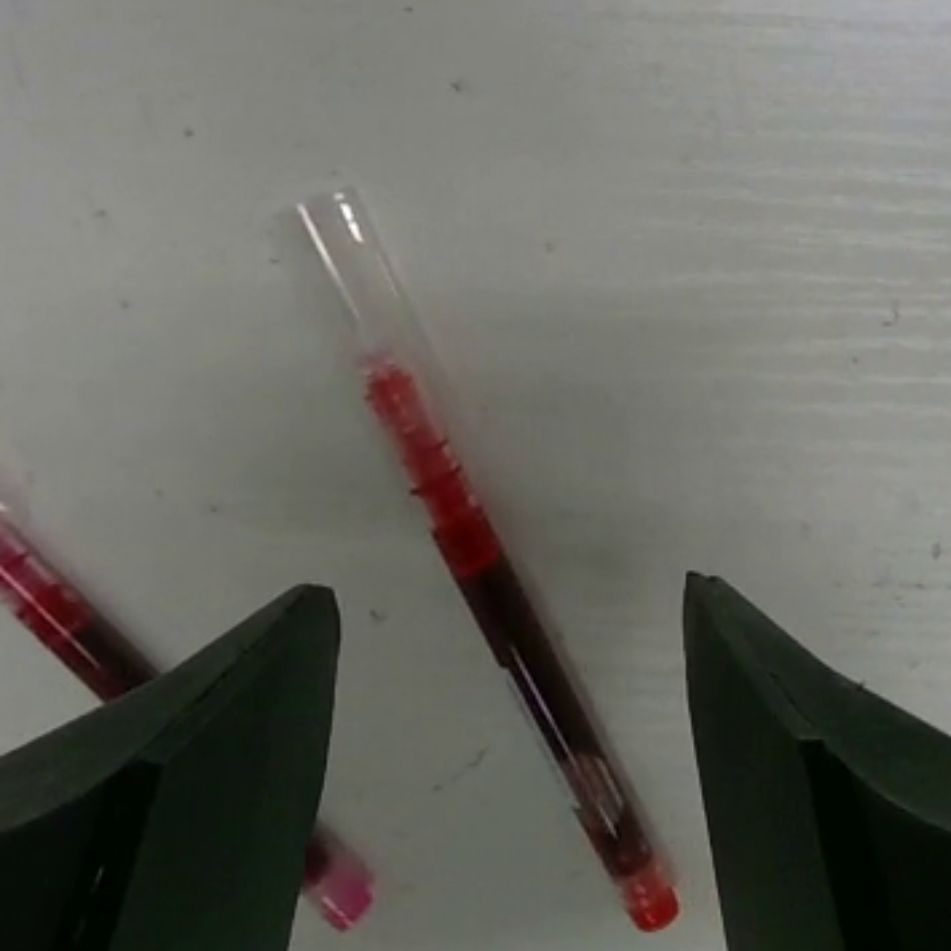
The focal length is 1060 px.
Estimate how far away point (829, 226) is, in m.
0.161
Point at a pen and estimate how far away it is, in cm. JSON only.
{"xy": [336, 218], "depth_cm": 16.9}
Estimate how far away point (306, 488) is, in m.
0.183
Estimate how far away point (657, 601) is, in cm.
18.1
